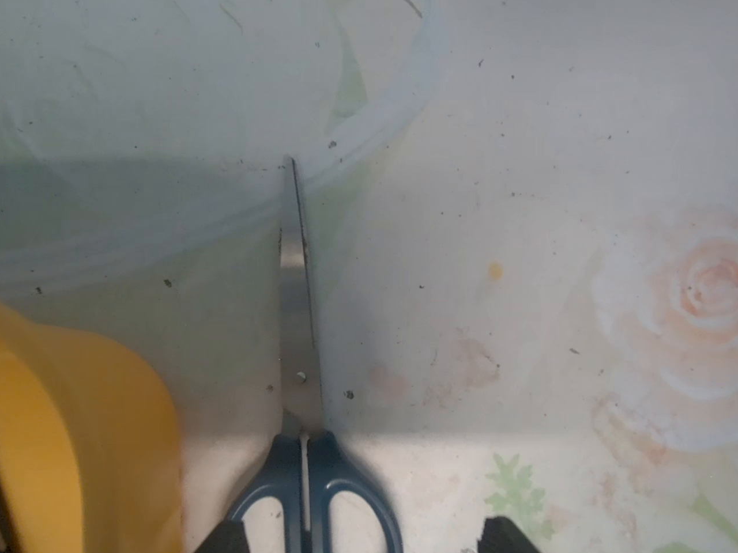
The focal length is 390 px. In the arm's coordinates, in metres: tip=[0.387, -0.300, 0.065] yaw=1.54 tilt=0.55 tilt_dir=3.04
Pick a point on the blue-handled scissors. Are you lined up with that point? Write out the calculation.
Blue-handled scissors: at (330, 475)
Where the gripper would land: (358, 455)
Error right in the image ≈ -0.011 m
Error up in the image ≈ -0.006 m
Image right, in the arm's axes = (cos(yaw), sin(yaw)) = (cos(1.54), sin(1.54)) = (0.031, 1.000)
Image up, in the arm's axes = (-sin(yaw), cos(yaw)) = (-1.000, 0.031)
Move = error right × image right + error up × image up = -0.011 × (0.031, 1.000) + (-0.006) × (-1.000, 0.031) = (0.006, -0.011) m
Target = tip + move = (0.387, -0.300) + (0.006, -0.011) = (0.393, -0.311) m
Length of the move = √(0.006² + (-0.011)²) = 0.013 m
Lined up (within 0.02 m)? 0.013 < 0.02, so yes
